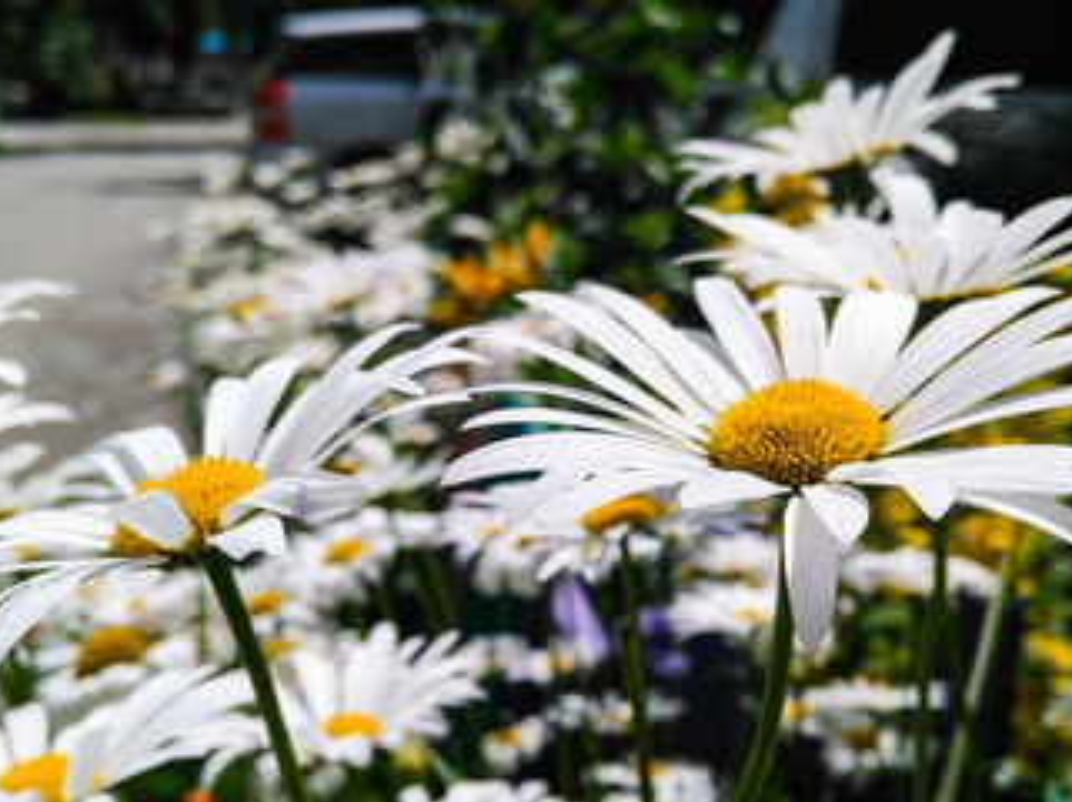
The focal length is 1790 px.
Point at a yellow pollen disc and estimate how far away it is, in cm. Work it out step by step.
Position in the image: (796, 432)
Edge pixels: (709, 442), (883, 426)
Size in the image = √((883 − 709)² + (442 − 426)²) = 175 px
Real size ≈ 2.2 cm
Depth = focal length × real size ÷ size in the image = 1790 × 2.2 ÷ 175 = 22.5 cm
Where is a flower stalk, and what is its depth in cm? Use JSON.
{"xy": [749, 766], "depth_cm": 20.0}
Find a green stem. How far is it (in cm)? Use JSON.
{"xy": [285, 743], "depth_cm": 20.5}
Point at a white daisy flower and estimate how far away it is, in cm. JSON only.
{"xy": [813, 419], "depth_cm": 22.2}
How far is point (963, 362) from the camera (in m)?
0.23
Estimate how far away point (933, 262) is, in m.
0.27
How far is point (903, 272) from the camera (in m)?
0.26
